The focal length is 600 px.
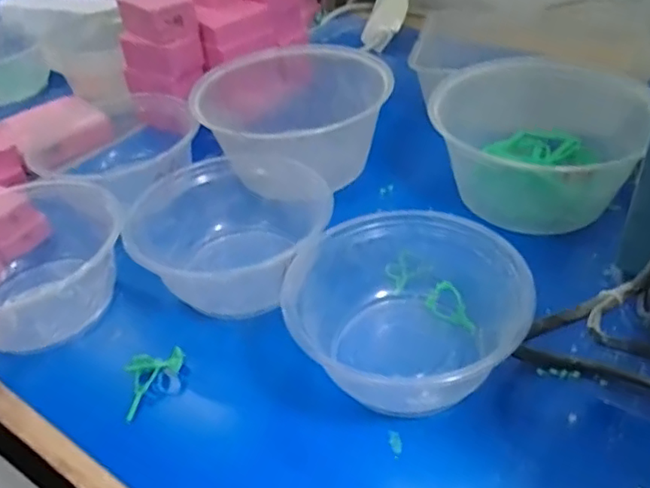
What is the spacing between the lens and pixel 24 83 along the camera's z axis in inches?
28.58

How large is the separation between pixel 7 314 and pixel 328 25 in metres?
0.556

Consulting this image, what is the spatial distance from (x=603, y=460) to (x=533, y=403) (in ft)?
0.152

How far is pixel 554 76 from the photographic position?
20.18 inches

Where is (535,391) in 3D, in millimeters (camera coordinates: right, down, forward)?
(121, 85, 342)

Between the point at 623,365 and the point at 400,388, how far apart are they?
0.143 m

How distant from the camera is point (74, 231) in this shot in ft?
1.523

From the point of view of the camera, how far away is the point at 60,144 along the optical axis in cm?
58.7

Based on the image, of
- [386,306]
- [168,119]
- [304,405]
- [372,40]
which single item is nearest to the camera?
[304,405]

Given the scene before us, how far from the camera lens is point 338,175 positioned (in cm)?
47.8

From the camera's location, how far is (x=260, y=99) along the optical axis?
58.1 cm

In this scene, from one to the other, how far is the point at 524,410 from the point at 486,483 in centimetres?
5.1

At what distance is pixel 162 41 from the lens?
558 mm

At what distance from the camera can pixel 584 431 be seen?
0.320 metres

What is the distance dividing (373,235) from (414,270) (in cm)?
5.8

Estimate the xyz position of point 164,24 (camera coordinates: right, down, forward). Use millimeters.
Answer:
(-145, -198, 552)

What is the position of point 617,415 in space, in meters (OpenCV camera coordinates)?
(0.160, 0.094, 0.323)

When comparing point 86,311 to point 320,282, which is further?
point 86,311

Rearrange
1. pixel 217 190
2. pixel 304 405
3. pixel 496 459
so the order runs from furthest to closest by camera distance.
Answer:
1. pixel 217 190
2. pixel 304 405
3. pixel 496 459

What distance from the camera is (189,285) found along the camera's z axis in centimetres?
38.3

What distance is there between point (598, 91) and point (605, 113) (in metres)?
0.020

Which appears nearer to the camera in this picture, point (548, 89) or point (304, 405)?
point (304, 405)

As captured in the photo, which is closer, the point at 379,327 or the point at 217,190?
the point at 379,327
